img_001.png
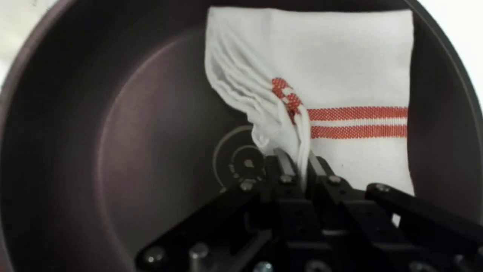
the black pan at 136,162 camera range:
214 millimetres.
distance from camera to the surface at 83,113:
202 millimetres.
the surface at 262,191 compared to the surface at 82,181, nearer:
The surface at 262,191.
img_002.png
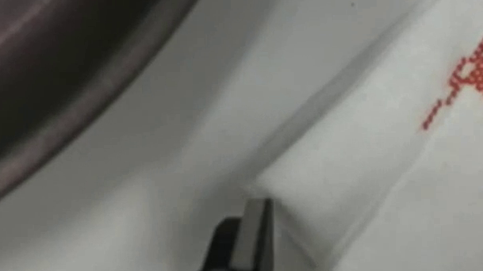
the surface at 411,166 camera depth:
163 millimetres.
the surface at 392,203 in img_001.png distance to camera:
113 millimetres.
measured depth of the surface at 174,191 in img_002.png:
175 millimetres.
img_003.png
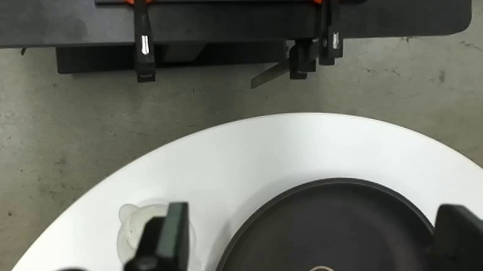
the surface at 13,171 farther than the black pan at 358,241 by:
642 millimetres.
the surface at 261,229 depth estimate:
554 millimetres.
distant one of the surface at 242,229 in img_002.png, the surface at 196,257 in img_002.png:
The surface at 196,257 in img_002.png.
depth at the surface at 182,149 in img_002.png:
175 millimetres.
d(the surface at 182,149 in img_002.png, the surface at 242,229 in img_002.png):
46 millimetres.
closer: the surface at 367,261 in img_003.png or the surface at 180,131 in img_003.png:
The surface at 367,261 in img_003.png.
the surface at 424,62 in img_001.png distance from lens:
211 millimetres.
